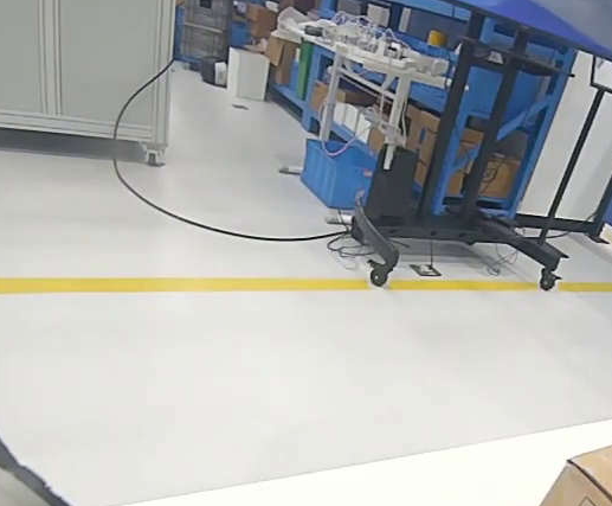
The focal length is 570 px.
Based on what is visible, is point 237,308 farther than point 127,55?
No

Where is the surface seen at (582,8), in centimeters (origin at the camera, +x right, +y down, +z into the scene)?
(111.5, -99.5, 234.8)

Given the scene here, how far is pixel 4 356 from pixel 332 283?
1.150 m

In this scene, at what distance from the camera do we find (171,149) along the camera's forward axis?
3.433 metres

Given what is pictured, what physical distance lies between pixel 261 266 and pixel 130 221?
22.02 inches

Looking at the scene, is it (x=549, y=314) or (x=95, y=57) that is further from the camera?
(x=95, y=57)

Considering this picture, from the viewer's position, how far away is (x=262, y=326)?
1.904 metres

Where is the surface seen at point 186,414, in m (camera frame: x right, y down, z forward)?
(-0.304, 0.401, 1.441)

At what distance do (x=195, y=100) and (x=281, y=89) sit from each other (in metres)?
0.787

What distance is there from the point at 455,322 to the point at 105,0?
202.9 centimetres

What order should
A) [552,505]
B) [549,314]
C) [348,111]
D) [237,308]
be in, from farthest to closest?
1. [348,111]
2. [549,314]
3. [237,308]
4. [552,505]

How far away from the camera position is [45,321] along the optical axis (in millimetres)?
1714

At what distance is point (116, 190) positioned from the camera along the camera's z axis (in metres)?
2.721

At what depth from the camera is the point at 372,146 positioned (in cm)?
302.3

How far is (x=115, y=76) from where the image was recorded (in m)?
2.949

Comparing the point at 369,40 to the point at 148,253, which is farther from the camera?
the point at 369,40

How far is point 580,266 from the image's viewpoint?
313.7 cm

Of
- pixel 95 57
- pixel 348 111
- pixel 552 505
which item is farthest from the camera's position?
pixel 348 111

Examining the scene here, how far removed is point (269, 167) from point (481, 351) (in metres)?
1.940

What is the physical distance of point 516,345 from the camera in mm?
2100

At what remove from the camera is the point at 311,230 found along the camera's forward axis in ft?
9.046

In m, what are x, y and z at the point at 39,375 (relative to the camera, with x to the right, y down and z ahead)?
(-0.666, 0.307, 1.500)

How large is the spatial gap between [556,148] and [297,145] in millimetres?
1717
